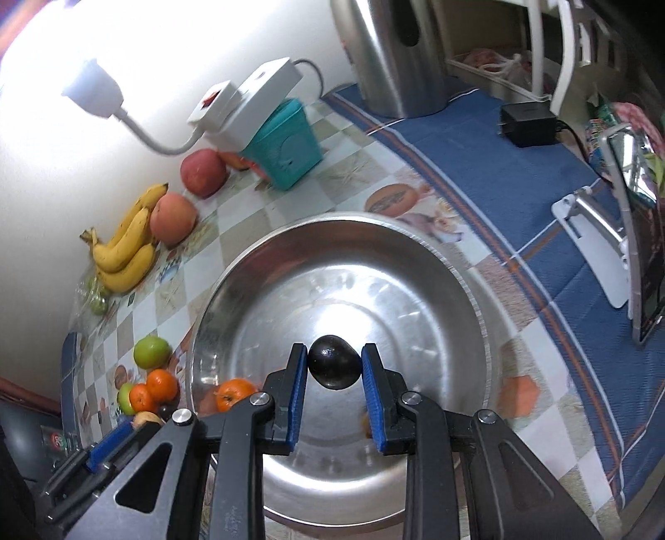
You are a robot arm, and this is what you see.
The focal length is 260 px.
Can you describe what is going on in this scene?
A black two-fingered gripper is over a large shiny metal basin on a table with a checked, fruit-patterned covering. Various fruits sit to the left of the basin, near a pale wall. A blue cloth with stripes covers the right side of the table, where a metal kettle and a screen on a stand can be seen.
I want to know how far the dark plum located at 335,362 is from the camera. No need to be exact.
11cm
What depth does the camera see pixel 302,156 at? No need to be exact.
26cm
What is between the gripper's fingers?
A dark, shiny, rounded fruit
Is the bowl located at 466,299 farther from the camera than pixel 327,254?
No
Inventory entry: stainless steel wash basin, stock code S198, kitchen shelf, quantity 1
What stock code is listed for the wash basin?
S198
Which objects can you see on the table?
There is a metal basin, bananas, other round fruits in red, orange and green, a teal container, a metal kettle, a black power adapter and a screen on a stand.
